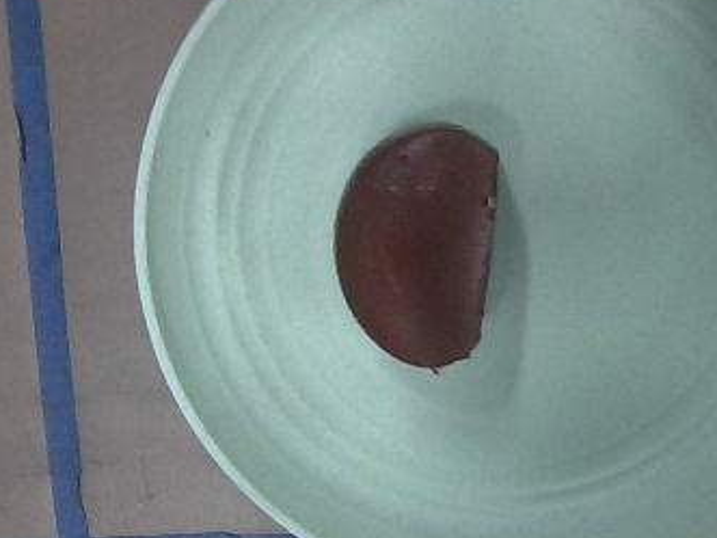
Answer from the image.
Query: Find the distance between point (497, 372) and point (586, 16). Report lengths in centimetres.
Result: The distance is about 10.4 centimetres.
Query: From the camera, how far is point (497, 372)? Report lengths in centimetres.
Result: Looks like 28.9 centimetres.
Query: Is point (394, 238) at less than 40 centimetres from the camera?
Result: Yes.
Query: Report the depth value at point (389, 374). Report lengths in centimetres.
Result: Depth: 29.3 centimetres.
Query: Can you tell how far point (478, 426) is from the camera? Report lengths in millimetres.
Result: The camera is 293 millimetres from point (478, 426).
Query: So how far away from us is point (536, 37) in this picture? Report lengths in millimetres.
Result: Roughly 271 millimetres from the viewpoint.
